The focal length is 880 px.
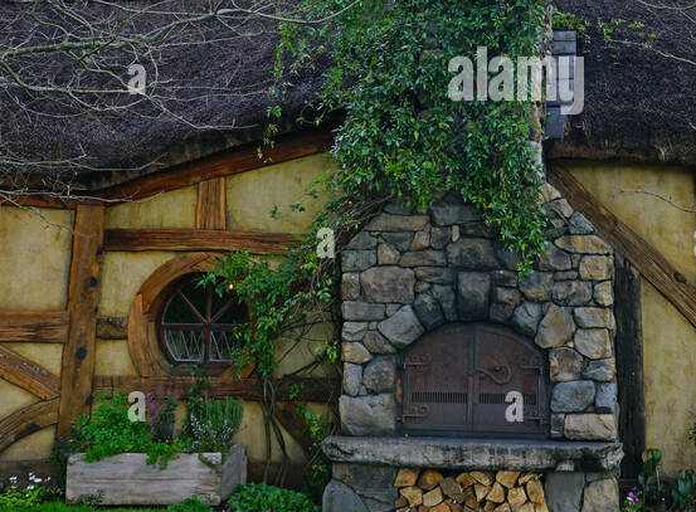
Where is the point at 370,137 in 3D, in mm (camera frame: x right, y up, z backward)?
(185, 939, -7025)

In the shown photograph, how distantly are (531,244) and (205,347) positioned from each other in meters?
3.27

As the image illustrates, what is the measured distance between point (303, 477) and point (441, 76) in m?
3.57

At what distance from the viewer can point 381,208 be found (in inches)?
284

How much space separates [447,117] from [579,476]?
291 centimetres

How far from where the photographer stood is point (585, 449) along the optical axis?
6.48 m

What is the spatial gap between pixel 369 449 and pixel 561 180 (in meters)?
2.70

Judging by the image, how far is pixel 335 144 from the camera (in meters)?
7.42

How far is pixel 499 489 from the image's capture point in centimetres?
677

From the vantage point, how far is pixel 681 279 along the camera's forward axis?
285 inches

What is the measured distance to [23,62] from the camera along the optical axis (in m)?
9.22

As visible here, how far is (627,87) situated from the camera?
748 cm

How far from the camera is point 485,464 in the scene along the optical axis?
22.0 ft

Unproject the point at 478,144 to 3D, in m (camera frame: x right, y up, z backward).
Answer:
(1.01, 0.86, -6.75)

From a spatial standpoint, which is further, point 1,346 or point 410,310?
point 1,346

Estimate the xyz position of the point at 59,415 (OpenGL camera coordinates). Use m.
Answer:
(-2.39, -1.32, -8.43)

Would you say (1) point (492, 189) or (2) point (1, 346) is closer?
(1) point (492, 189)

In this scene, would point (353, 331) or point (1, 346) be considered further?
point (1, 346)

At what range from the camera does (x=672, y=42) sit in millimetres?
8006

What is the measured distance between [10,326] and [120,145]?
1.83 metres

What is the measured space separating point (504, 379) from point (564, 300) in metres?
0.82
